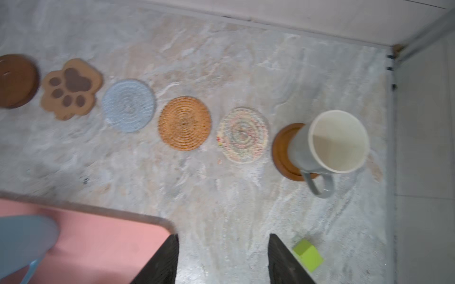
Does 5 cm of forward motion overshoot the green cube at 310,258, in terms of where the gripper's fingertips end up?
nope
Horizontally speaking, would a leftward step take the gripper toward the green cube at 310,258?
nope
Straight-line check: does the cup lie within 15 cm of the fingertips?
nope
Moving the cup toward the green cube at 310,258: up or down, as seen in the picture?
down
